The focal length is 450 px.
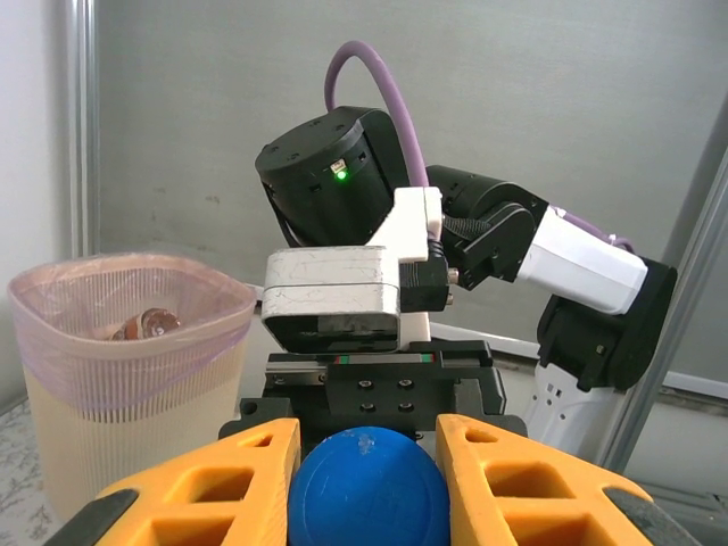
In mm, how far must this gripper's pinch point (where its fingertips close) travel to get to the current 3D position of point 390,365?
87

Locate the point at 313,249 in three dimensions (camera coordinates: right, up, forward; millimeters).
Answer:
(-14, 7, 138)

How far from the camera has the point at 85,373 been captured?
44.3cm

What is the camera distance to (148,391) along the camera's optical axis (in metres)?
0.469

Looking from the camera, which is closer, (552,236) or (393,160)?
(393,160)

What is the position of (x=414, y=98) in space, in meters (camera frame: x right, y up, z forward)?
(0.092, 0.288, 0.736)

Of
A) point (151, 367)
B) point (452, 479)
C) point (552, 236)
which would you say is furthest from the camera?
point (151, 367)

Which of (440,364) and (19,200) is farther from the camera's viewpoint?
(19,200)

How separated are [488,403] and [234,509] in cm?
12.6

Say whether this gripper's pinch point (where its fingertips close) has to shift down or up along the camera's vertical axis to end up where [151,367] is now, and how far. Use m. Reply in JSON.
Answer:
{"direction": "down", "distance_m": 0.063}

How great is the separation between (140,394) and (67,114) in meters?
0.576

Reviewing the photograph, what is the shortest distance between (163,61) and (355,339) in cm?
80.2

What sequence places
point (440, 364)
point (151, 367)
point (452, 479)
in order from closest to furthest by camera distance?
1. point (452, 479)
2. point (440, 364)
3. point (151, 367)

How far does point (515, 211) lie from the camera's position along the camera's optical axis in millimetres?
258

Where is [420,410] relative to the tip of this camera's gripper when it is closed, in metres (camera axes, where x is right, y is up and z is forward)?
(0.023, -0.021, 0.089)

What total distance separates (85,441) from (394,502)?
1.729 feet

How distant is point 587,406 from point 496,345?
0.404 m

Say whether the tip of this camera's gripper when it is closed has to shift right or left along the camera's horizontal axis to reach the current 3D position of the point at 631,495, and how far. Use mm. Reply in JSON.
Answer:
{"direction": "right", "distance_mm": 35}

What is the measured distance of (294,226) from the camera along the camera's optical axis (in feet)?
0.740

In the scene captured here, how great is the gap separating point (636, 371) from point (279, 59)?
685 millimetres

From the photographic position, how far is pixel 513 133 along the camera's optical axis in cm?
72.9

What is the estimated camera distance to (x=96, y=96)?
2.572ft

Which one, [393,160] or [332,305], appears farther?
[393,160]

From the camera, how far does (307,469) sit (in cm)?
7.7

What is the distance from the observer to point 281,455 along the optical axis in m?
0.074

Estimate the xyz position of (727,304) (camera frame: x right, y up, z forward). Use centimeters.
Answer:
(62.1, -5.2, 74.8)

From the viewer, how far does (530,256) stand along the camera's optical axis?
1.011ft
